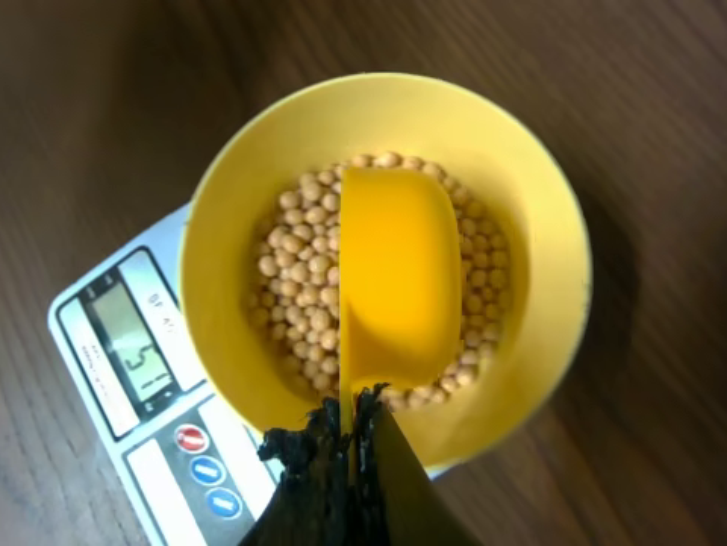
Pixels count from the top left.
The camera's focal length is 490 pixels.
The glossy yellow scoop seen at (396, 273) and the point at (84, 205): which is further from the camera?
Answer:
point at (84, 205)
Depth check: is the point at (297, 448) in front of the point at (73, 437) from the camera's point of view?
Answer:
Yep
What's the length of the vector from the point at (253, 114) to the glossy yellow scoop seen at (396, 273) (cm)? Roughly is fine. Number only.
Answer:
17
How far would I have to move to get from the point at (297, 448) to the point at (84, 205) in a straight line (cm)? Roughly is fine. Number only.
Answer:
22
